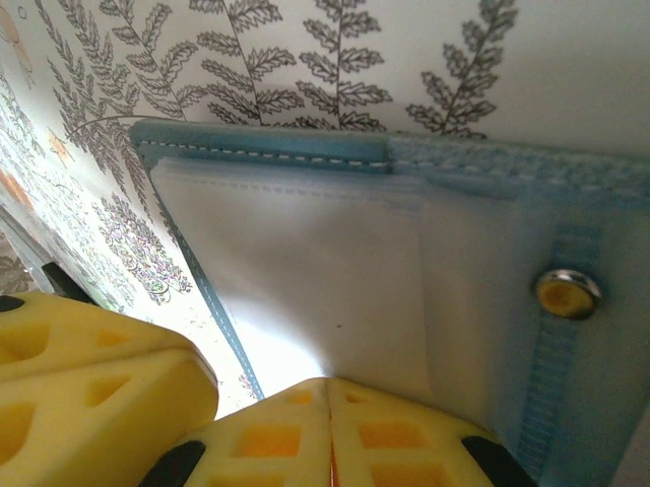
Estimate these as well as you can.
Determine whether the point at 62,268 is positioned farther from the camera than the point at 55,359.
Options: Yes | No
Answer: Yes
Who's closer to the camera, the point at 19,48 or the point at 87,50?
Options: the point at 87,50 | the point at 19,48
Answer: the point at 87,50
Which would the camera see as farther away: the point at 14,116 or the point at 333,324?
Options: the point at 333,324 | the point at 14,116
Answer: the point at 14,116
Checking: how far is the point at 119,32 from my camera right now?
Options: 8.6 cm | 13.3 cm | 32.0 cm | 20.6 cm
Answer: 8.6 cm
